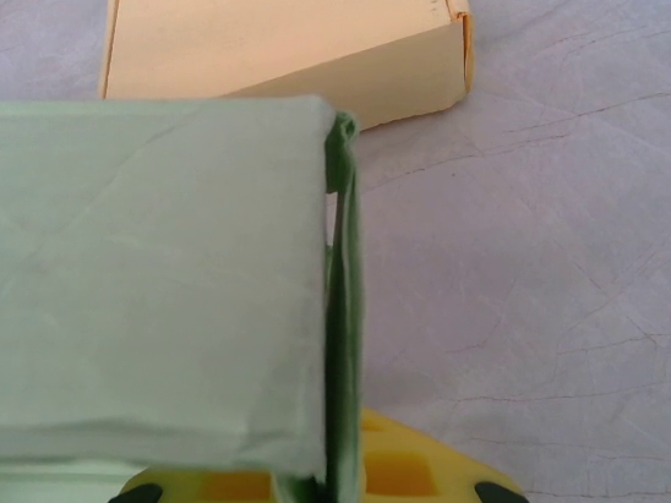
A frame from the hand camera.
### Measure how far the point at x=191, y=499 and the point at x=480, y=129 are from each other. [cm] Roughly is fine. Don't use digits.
seventeen centimetres

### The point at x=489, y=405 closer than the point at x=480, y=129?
yes

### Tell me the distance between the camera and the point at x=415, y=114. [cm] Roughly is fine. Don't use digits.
twenty centimetres

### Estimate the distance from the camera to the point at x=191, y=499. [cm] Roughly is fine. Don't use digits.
six centimetres

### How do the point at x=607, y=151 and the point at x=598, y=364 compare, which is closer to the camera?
the point at x=598, y=364

